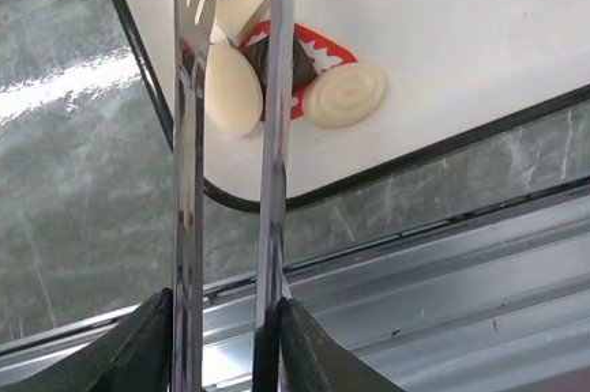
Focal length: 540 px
claw tip to the chocolate distance: 13.6 cm
the strawberry tray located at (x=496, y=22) distance from fingertips: 19.6 cm
